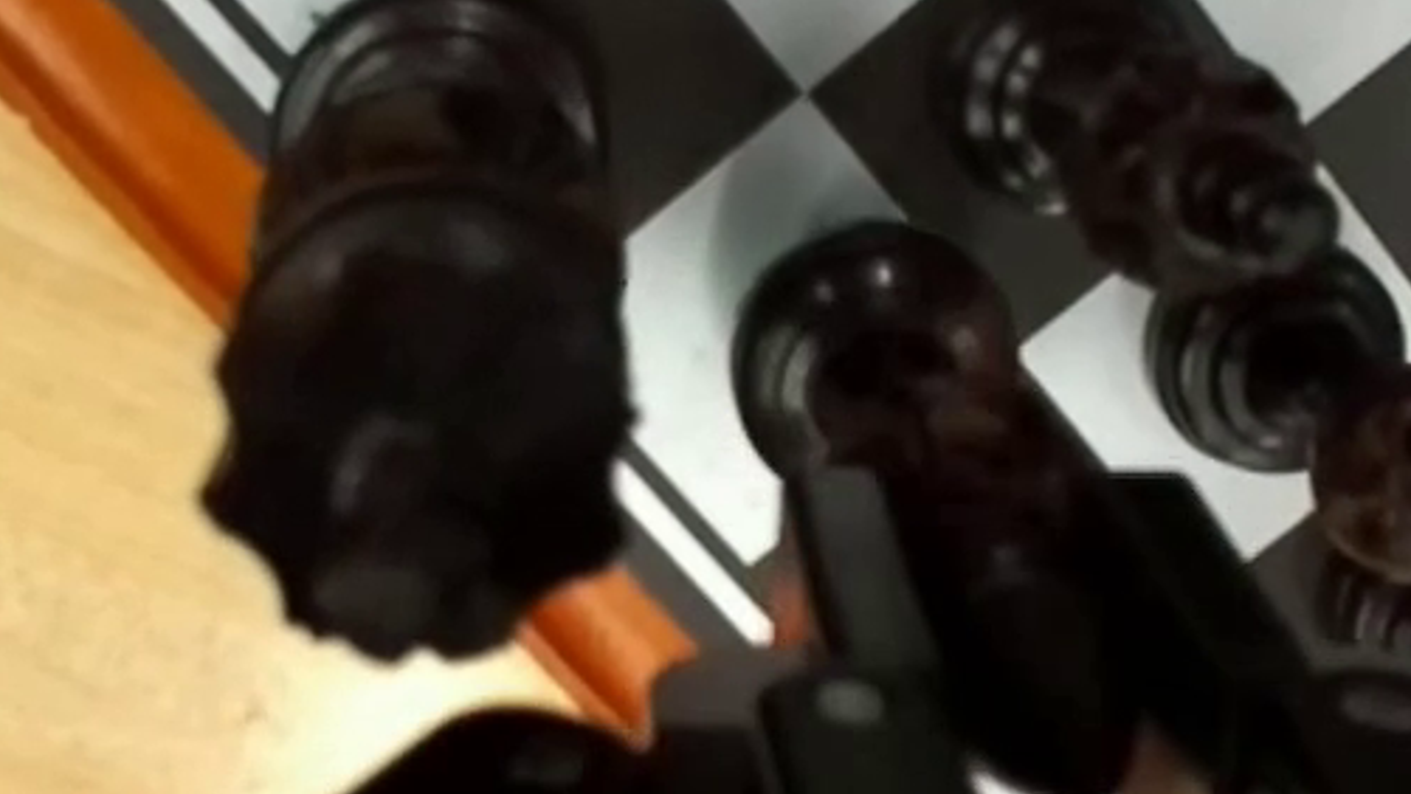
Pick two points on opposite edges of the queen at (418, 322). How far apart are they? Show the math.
True size ~ 2.5 cm
Endpoints: (236, 302), (625, 346)
Apparent size = sqrt((625 - 236)**2 + (346 - 302)**2) = 391 px
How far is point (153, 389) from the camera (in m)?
0.254
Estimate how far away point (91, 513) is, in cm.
25.9
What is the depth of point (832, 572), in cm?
14.9
